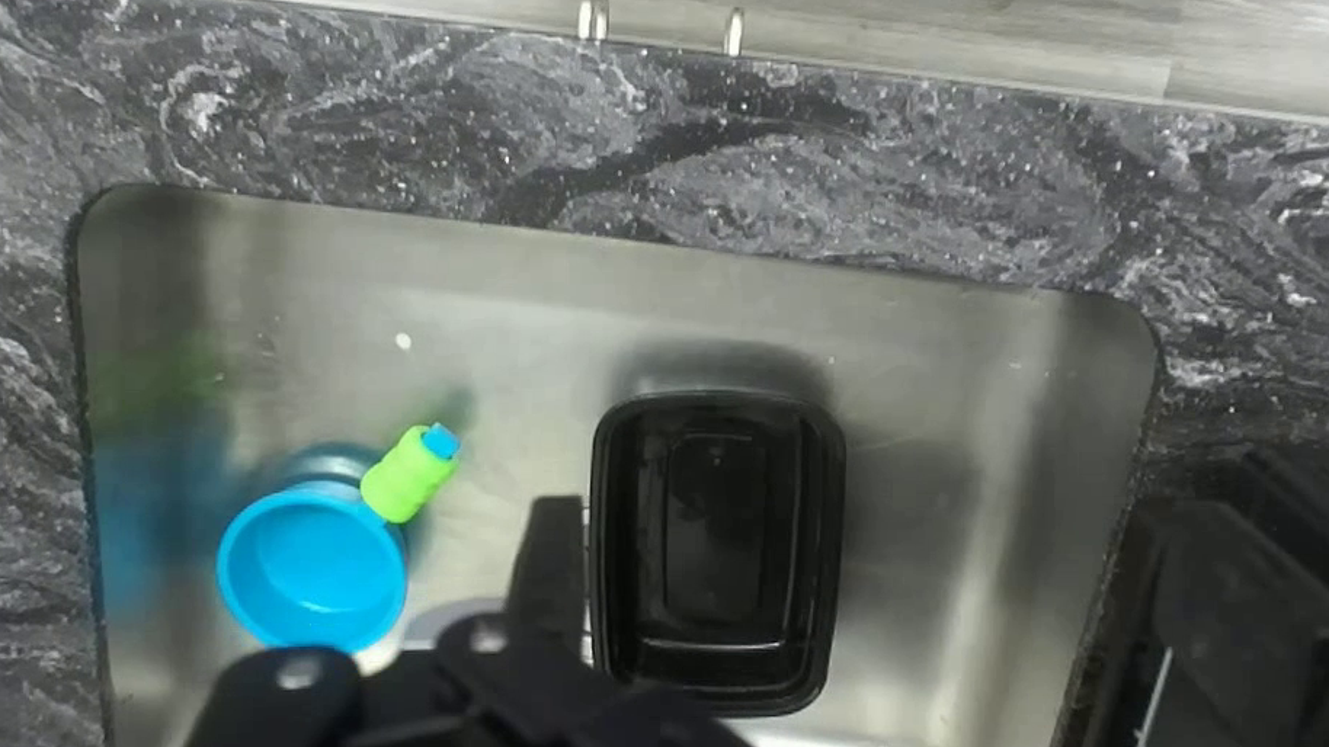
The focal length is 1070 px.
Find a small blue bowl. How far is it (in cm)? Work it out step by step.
Pixel: (311, 552)
Edges: (217, 566), (404, 566)
Span in the image = 404 - 217 = 187 px
Physical span ~ 11.6 cm
Distance from the camera = focal length * physical span / span in the image = 1070 * 11.6 / 187 = 66.4 cm
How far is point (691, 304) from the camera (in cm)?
64.6
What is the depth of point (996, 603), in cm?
69.6
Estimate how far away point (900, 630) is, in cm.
72.5
